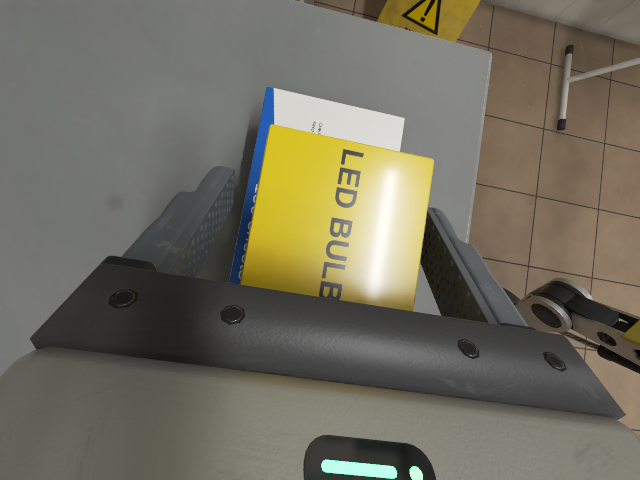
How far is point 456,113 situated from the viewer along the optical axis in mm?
306

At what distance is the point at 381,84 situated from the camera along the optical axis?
0.980ft

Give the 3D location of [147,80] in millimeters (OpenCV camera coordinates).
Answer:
(-158, -146, 272)

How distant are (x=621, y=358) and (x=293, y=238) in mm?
905

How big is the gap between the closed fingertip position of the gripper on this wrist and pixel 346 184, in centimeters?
4.5

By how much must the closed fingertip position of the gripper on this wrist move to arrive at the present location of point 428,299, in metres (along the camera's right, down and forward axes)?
(0.102, 0.076, 0.139)

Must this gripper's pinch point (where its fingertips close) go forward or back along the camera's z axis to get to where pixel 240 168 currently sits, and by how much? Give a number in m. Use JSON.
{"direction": "forward", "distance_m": 0.125}

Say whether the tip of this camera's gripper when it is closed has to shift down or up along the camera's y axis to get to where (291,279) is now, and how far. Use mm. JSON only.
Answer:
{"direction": "down", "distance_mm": 31}

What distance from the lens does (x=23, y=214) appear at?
253 millimetres

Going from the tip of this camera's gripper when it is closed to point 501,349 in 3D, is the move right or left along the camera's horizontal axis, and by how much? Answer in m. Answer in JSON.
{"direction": "right", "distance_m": 0.036}

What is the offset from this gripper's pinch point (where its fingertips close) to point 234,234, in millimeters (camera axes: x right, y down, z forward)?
(-83, 13, 121)

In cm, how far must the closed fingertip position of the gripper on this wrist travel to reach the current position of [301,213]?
4.9

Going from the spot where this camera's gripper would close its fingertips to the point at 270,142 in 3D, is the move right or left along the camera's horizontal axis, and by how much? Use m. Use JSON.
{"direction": "left", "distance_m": 0.022}

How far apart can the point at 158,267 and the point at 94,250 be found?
0.231 m

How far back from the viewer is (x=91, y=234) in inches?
10.17

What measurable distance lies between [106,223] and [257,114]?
0.166 metres

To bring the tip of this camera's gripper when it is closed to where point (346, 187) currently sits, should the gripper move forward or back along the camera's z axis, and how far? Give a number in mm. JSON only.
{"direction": "back", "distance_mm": 44}

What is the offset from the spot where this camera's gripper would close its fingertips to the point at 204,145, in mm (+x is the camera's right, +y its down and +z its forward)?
(-111, -69, 123)

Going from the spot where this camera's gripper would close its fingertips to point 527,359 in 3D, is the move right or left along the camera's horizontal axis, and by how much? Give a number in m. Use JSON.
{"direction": "right", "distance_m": 0.041}

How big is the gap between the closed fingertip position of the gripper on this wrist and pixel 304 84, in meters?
0.193
